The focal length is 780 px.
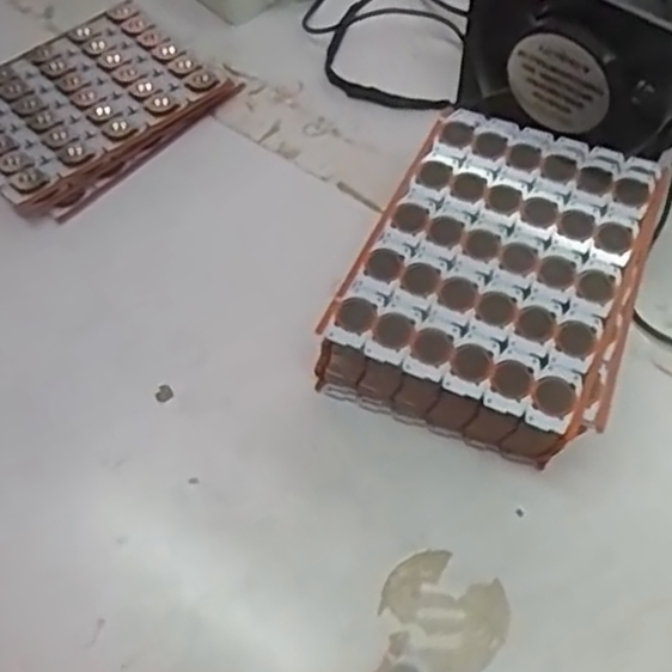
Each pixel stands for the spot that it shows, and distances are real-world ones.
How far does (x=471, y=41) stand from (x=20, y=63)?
10.90 inches

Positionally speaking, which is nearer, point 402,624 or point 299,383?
point 402,624

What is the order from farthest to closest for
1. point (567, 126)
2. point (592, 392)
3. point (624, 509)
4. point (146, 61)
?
point (146, 61), point (567, 126), point (624, 509), point (592, 392)

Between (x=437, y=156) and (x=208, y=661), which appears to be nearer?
(x=208, y=661)

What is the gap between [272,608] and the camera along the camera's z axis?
1.121ft

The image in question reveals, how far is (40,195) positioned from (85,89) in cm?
8.2

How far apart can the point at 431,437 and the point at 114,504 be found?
15.2 centimetres

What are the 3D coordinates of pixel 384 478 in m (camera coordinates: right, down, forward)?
(0.023, 0.067, 0.371)

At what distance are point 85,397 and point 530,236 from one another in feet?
0.760

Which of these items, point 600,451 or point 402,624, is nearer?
point 402,624

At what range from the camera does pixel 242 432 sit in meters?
0.383

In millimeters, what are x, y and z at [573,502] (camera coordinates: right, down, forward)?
(110, 77, 365)

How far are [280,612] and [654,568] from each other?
166 mm

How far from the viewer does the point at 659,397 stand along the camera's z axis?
1.277ft

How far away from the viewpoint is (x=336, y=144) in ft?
1.570

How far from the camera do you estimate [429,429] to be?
1.252ft

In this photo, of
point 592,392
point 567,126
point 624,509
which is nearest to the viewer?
point 592,392

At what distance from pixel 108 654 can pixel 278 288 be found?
0.192 metres

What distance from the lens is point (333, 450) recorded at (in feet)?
1.246

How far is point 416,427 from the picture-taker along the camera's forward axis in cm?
38.3

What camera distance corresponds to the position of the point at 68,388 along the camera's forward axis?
0.394 metres

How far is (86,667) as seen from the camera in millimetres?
327

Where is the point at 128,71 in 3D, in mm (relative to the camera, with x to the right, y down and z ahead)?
(-130, -166, 484)
